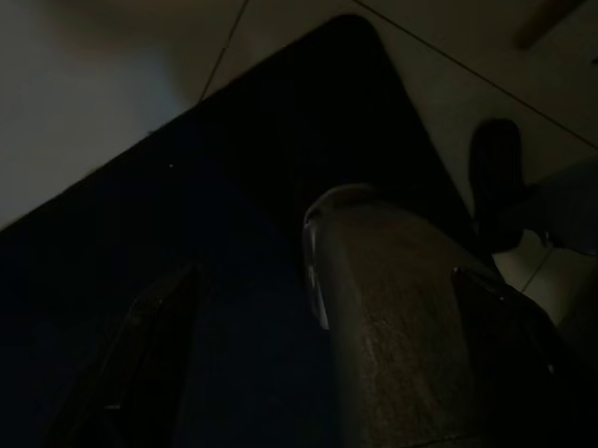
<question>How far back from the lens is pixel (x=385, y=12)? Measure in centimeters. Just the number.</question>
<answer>55.1</answer>
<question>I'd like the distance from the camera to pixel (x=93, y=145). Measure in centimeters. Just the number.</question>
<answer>56.8</answer>
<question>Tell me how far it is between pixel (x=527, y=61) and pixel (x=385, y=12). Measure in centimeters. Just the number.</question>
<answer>20.5</answer>
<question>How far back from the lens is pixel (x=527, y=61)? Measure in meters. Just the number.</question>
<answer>0.572</answer>
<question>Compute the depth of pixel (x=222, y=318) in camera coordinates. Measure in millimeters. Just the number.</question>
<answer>626</answer>
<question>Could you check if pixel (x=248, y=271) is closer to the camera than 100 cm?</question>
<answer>yes</answer>
